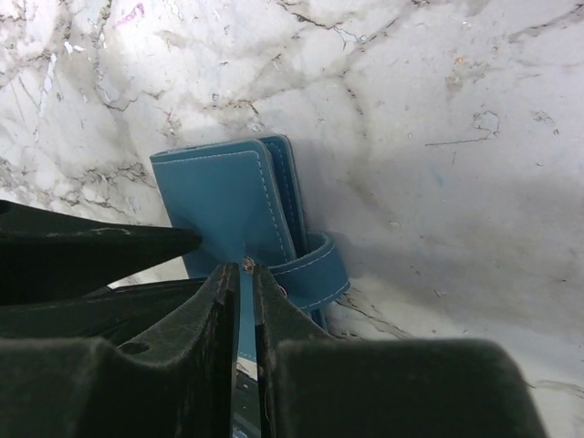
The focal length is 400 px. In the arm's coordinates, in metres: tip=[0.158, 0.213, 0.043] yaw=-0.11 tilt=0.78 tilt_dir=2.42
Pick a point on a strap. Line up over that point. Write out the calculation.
Strap: pixel (312, 277)
Going straight down, the gripper lands at: (271, 254)
Error right in the picture: about 0.020 m
Error up in the picture: about -0.002 m
Picture right, in the arm's axes = (cos(yaw), sin(yaw)) = (cos(-0.11), sin(-0.11)) = (0.994, -0.110)
Picture up, in the arm's axes = (-sin(yaw), cos(yaw)) = (0.110, 0.994)
Move = error right * picture right + error up * picture up = 0.020 * (0.994, -0.110) + (-0.002) * (0.110, 0.994) = (0.020, -0.004) m
Goal = tip + move = (0.158, 0.213) + (0.020, -0.004) = (0.178, 0.209) m
Length of the move = sqrt(0.020^2 + (-0.004)^2) = 0.02040 m
Lined up already (within 0.02 m)? 0.02040 >= 0.02, so no
